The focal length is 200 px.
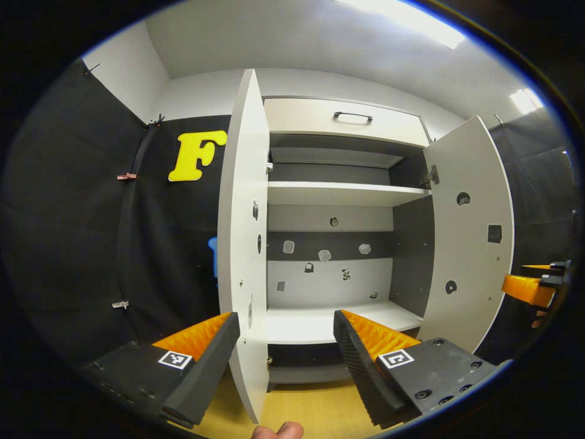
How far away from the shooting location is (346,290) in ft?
1.572

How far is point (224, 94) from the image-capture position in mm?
698

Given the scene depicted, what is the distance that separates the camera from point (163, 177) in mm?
604

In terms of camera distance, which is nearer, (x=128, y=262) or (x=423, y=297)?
(x=423, y=297)

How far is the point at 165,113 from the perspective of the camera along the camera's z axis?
658 mm

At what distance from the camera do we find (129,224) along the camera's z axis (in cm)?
56.3

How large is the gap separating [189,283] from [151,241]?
0.226m

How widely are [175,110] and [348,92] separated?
92.3cm

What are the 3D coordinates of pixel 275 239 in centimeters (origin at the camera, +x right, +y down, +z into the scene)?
(-4.5, 5.8, 49.7)

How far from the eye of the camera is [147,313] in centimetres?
53.4

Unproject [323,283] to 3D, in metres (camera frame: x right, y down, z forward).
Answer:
(0.082, 0.191, 0.483)

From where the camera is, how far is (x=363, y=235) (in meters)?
0.498

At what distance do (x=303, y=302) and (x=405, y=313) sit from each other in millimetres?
276

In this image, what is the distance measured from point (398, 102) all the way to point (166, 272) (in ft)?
5.055

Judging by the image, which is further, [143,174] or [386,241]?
[143,174]

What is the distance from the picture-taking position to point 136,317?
1.714 ft

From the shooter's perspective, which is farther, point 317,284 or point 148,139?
point 148,139

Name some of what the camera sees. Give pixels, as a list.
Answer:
- shoe cabinet [343,119]
